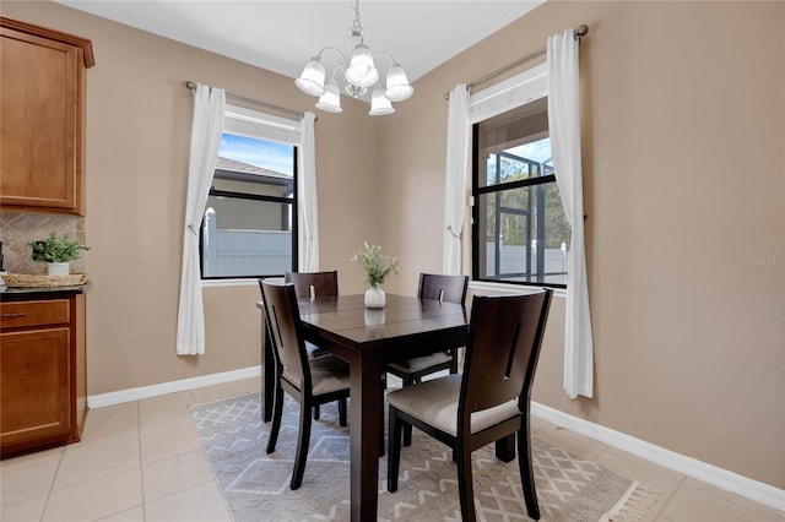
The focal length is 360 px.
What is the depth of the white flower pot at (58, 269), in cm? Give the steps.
Edges: (47, 269), (70, 268)
Physical size: about 13.9 cm
Size in pixels = sqrt((70 - 47)^2 + (269 - 268)^2) = 23 px
Distance = focal length * physical size / size in pixels = 360 * 13.9 / 23 = 217.6 cm
